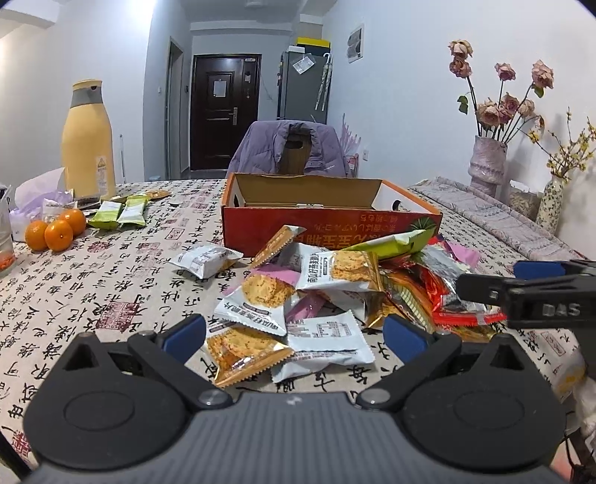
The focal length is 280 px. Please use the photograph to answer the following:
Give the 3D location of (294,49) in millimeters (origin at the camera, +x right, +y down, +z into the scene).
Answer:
(-14, -2296, 2622)

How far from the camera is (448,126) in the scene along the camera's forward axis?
1095 millimetres

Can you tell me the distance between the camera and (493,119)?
58.3 centimetres

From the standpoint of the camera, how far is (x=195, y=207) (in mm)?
553

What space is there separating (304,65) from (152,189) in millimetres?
2857

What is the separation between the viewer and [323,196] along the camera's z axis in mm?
590

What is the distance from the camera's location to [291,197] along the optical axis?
0.581 meters

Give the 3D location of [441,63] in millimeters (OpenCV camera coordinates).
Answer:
(742, -934, 1032)

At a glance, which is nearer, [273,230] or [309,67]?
[273,230]

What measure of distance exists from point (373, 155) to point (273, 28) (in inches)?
139.01

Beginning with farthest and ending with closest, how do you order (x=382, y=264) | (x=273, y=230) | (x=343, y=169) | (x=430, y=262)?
(x=343, y=169) → (x=273, y=230) → (x=382, y=264) → (x=430, y=262)

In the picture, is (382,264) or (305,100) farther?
(305,100)

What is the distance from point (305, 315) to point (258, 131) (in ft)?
4.069

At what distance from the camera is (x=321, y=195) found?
58.7 centimetres

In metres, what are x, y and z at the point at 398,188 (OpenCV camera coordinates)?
(0.209, -0.120, 0.526)

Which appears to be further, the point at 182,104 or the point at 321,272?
the point at 182,104

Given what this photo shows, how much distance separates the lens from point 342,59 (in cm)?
237.2

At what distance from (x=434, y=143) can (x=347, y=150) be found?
51.01 inches

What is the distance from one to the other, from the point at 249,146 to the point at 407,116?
0.953 metres

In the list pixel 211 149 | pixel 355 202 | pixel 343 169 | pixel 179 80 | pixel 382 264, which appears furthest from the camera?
pixel 211 149

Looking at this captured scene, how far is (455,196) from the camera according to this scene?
31.75 inches

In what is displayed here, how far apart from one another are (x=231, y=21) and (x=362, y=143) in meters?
3.542

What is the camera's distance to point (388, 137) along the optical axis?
170.0 centimetres
